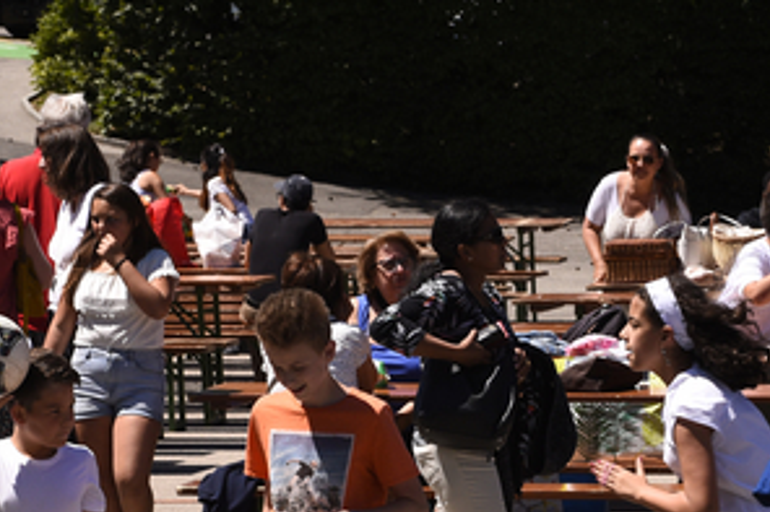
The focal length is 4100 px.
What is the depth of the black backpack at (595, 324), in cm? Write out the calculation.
Endpoints: (566, 331), (625, 324)
Real size ≈ 32.5 cm
Apparent size = √((625 − 566)² + (331 − 324)²) = 59 px
Depth = focal length × real size ÷ apparent size = 4100 × 32.5 ÷ 59 = 2258.5 cm
